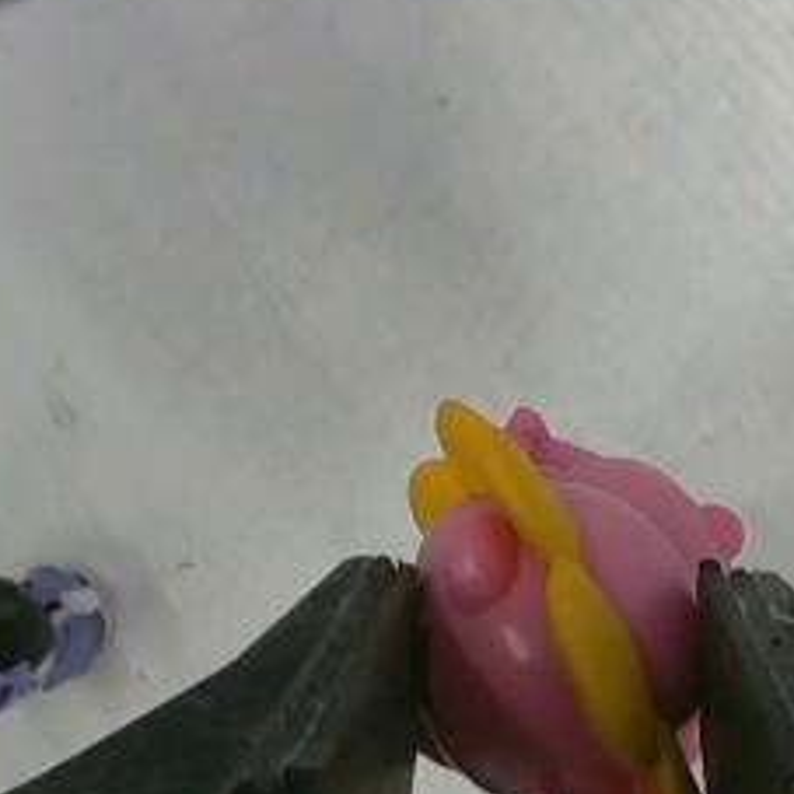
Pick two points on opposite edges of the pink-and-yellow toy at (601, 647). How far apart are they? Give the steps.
Actual size ≈ 2.6 cm
Edge pixels: (425, 631), (696, 656)
Size in the image = √((696 − 425)² + (656 − 631)²) = 272 px
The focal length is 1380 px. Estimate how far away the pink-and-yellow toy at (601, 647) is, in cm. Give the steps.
Depth = focal length × actual size / size in the image = 1380 × 2.6 / 272 = 13.2 cm
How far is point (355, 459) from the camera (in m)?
0.341
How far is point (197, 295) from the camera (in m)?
0.352
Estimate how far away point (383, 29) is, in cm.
34.0
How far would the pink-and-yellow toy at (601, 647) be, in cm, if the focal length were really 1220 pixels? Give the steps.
Depth = focal length × actual size / size in the image = 1220 × 2.6 / 272 = 11.7 cm
